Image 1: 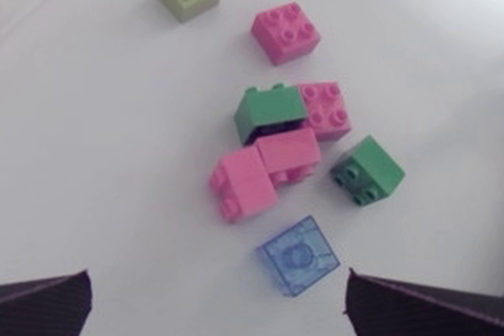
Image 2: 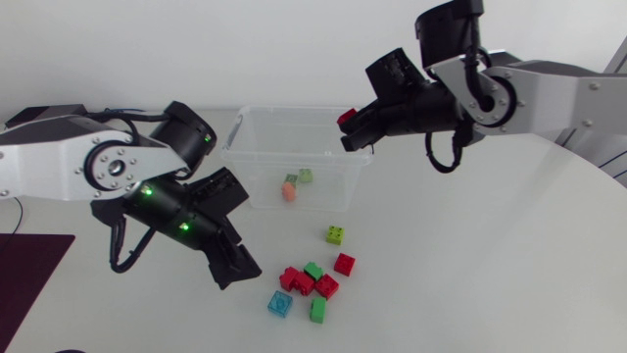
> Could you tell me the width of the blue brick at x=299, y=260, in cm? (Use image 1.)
3.5 centimeters
